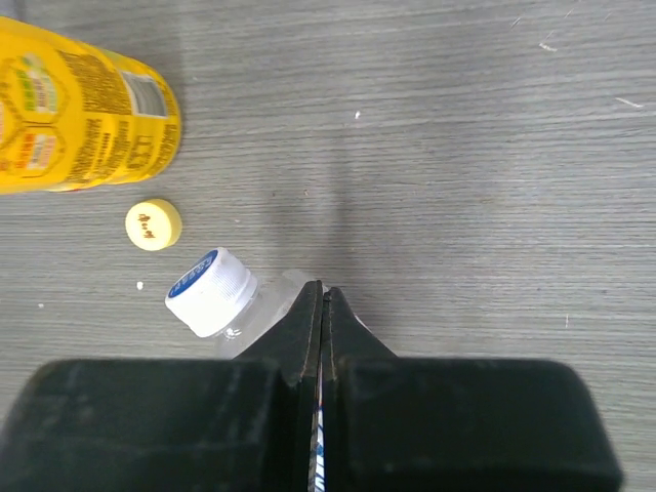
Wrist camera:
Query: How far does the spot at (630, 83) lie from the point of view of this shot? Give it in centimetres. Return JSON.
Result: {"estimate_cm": 18.7}
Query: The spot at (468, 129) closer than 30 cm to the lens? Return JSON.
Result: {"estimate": true}
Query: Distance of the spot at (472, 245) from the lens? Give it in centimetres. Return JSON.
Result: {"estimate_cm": 21.7}
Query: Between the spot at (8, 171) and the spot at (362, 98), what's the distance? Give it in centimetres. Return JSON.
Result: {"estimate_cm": 15.5}
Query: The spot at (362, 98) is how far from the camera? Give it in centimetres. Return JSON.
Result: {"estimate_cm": 20.8}
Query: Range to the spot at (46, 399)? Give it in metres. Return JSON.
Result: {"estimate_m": 0.032}
